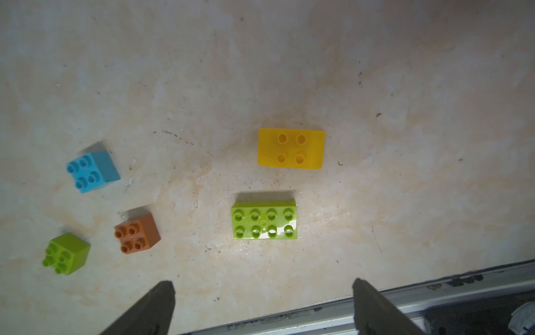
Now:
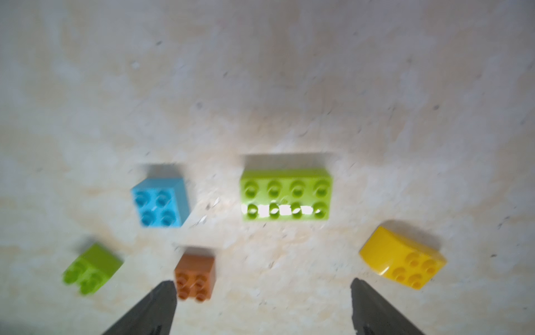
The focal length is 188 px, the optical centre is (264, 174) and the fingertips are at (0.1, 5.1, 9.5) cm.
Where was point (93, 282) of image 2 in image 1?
[62, 259]
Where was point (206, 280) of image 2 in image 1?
[139, 228]
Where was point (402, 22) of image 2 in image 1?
out of view
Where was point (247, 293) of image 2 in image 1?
[190, 243]
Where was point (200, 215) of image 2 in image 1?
[127, 177]
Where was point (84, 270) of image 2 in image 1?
[56, 251]
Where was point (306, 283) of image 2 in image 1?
[232, 213]
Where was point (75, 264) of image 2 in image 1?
[50, 247]
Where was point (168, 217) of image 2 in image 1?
[91, 175]
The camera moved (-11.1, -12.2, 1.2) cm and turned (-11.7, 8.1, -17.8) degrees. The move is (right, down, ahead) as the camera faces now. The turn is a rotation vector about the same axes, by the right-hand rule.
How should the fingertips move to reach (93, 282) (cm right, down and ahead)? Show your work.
In image 1: (62, 259)
Lens distortion: small
Corrected for the turn = (62, 259) rotated by (11.7, -8.1, 17.8) degrees = (-9, 150)
Disparity in y = 150 - 282 = -132 px
Pixels from centre = 150 - 174 = -24 px
Depth = (focal length * move down - pixels from centre * move ahead) / disparity = (188 * (-12.2) - (-24) * 1.2) / (-132) = (-2293.6 - (-28.8)) / (-132) = -2264.8 / (-132) = 17.2 cm
Right of the camera: about -15.7 cm
Down from the camera: about 9.3 cm
Offset = (right, down, depth) - fingertips = (-15.7, 9.3, 17.2) - (0.1, 5.1, 9.5) = (-15.8, 4.2, 7.7) cm
Between the fingers? no
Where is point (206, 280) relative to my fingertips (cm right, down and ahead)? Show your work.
In image 1: (139, 228)
Lens distortion: small
Corrected for the turn = (139, 228) rotated by (11.7, -8.1, 17.8) degrees = (93, 144)
Disparity in y = 144 - 280 = -136 px
Pixels from centre = 144 - 174 = -30 px
Depth = (focal length * move down - pixels from centre * move ahead) / disparity = (188 * (-12.2) - (-30) * 1.2) / (-136) = (-2293.6 - (-36)) / (-136) = -2257.6 / (-136) = 16.6 cm
Right of the camera: about -5.1 cm
Down from the camera: about 8.7 cm
Offset = (right, down, depth) - fingertips = (-5.1, 8.7, 16.6) - (0.1, 5.1, 9.5) = (-5.2, 3.6, 7.1) cm
Between the fingers? no
